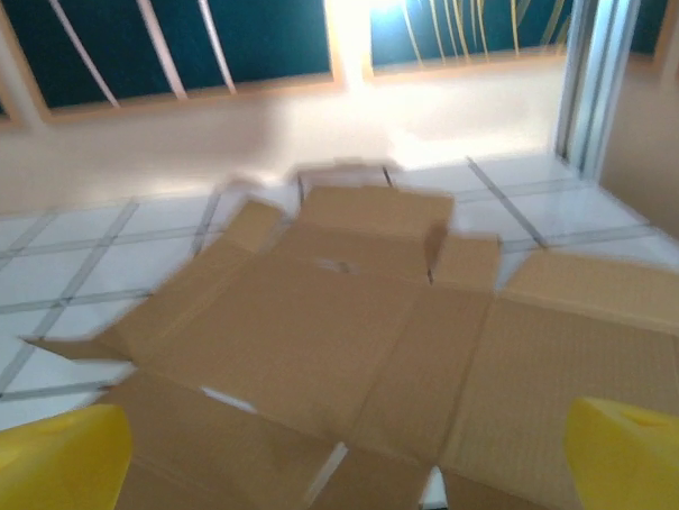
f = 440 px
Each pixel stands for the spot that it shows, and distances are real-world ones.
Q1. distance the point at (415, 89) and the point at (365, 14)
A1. About 9.3 centimetres

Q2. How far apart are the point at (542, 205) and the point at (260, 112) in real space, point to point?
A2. About 30.5 centimetres

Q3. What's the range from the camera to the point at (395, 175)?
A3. About 50.6 centimetres

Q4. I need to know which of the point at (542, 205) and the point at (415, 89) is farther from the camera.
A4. The point at (415, 89)

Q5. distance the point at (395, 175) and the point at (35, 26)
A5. About 39.3 centimetres

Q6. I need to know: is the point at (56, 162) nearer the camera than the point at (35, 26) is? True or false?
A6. False

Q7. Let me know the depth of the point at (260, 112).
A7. About 48.7 centimetres

